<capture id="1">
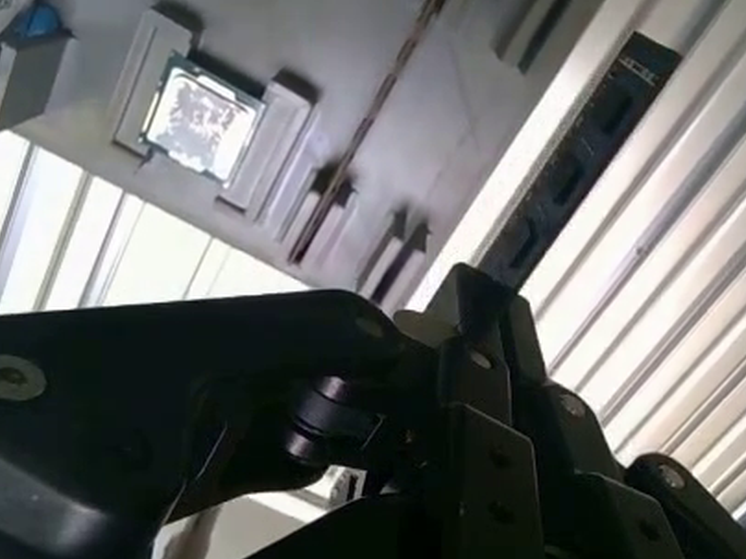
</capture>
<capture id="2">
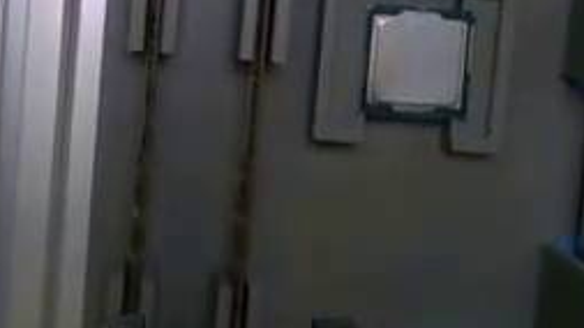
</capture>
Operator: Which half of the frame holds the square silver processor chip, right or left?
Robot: right
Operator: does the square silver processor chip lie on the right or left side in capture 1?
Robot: left
